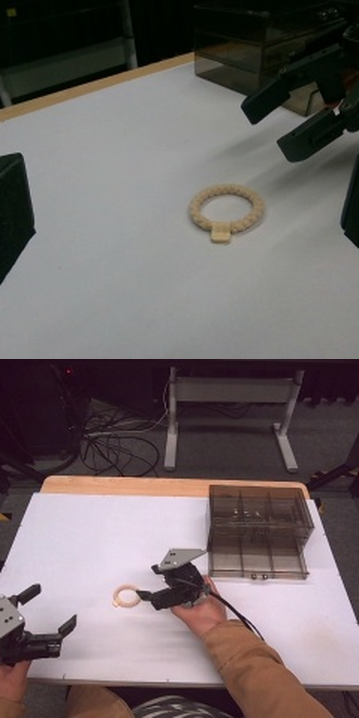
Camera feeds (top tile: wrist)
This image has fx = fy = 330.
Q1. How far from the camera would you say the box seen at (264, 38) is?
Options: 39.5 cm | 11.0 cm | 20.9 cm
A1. 39.5 cm

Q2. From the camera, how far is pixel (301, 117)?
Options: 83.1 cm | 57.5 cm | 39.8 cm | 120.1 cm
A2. 39.8 cm

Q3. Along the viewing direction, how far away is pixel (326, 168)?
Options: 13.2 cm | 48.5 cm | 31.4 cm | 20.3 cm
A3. 31.4 cm

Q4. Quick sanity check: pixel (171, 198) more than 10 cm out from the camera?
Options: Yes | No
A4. Yes

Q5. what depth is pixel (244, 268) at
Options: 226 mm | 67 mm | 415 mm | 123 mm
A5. 226 mm

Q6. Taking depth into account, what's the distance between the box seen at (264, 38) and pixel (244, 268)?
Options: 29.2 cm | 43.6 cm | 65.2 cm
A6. 29.2 cm

